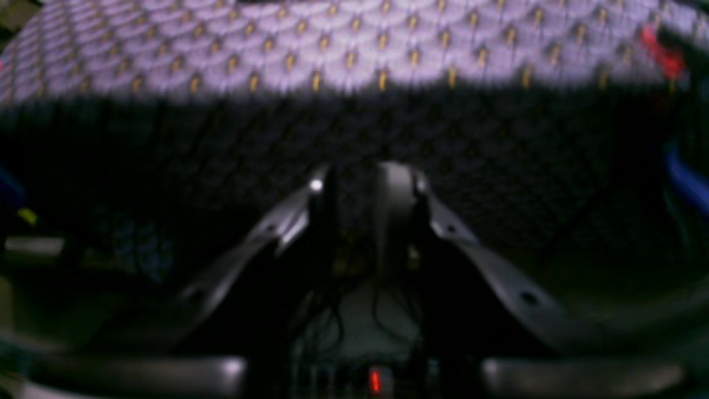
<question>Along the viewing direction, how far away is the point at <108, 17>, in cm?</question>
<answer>Its depth is about 25 centimeters.</answer>
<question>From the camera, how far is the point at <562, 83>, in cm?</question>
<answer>Somewhere near 17 centimeters.</answer>
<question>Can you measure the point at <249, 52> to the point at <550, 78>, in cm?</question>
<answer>Roughly 19 centimeters.</answer>
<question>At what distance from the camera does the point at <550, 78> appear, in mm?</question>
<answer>Close to 173 millimeters.</answer>
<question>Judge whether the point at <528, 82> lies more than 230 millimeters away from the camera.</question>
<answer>no</answer>
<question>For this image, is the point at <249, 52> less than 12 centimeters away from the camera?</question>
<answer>no</answer>
